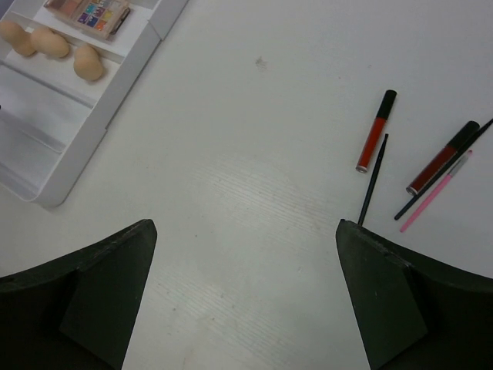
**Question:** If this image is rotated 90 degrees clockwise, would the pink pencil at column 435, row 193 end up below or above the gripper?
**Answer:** below

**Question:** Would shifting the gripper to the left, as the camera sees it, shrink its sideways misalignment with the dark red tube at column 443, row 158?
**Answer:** no

